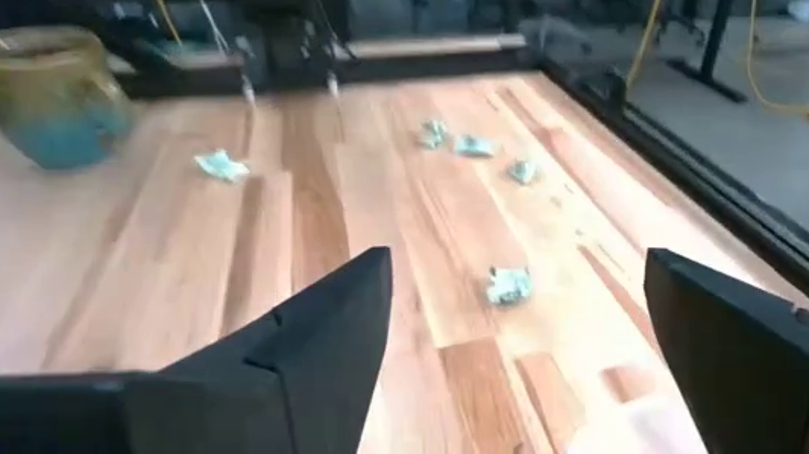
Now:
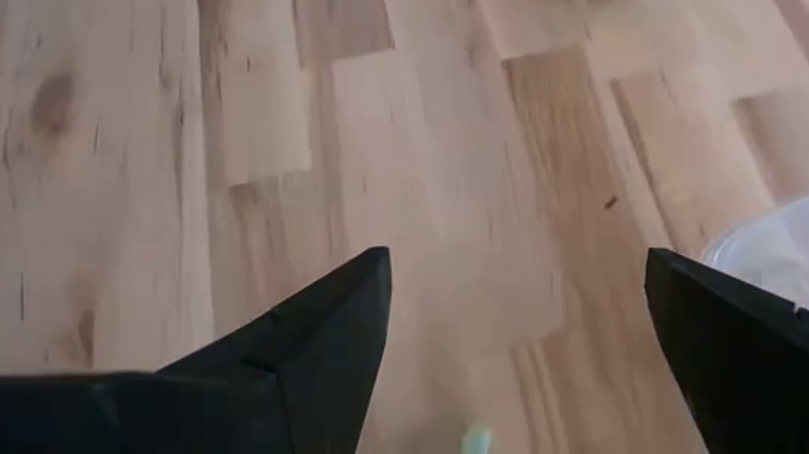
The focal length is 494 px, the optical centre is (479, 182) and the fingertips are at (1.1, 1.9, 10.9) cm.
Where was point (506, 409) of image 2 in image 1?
out of view
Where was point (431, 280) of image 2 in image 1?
out of view
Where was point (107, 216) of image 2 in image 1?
out of view
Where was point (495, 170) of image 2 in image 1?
[431, 425]
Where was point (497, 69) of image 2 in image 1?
[434, 354]
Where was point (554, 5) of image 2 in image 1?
[474, 310]
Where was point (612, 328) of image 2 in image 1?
out of view
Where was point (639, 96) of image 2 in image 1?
[536, 370]
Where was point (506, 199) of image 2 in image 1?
[438, 447]
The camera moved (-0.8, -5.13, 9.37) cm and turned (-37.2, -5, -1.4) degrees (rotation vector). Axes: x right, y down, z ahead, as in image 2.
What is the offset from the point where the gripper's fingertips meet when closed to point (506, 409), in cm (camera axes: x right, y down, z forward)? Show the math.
Match in image 1: out of view, so can't triangulate
Depth by eye ≈ 16.8 cm
Right of the camera = (x - centre x) * depth / focal length = (506 - 479) * 16.8 / 494 = 0.9 cm
Down from the camera = (y - centre y) * depth / focal length = (409 - 182) * 16.8 / 494 = 7.7 cm
Offset = (right, down, depth) - fingertips = (0.9, 7.7, 16.8) - (1.1, 1.9, 10.9) = (-0.2, 5.8, 5.9) cm
Would closing now pinch that exact spot? no
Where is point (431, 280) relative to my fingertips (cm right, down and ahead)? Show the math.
Match in image 1: out of view, so can't triangulate
Depth by eye ≈ 18.5 cm
Right of the camera = (x - centre x) * depth / focal length = (431 - 479) * 18.5 / 494 = -1.8 cm
Down from the camera = (y - centre y) * depth / focal length = (280 - 182) * 18.5 / 494 = 3.7 cm
Offset = (right, down, depth) - fingertips = (-1.8, 3.7, 18.5) - (1.1, 1.9, 10.9) = (-2.9, 1.8, 7.6) cm
Would closing now pinch that exact spot? no
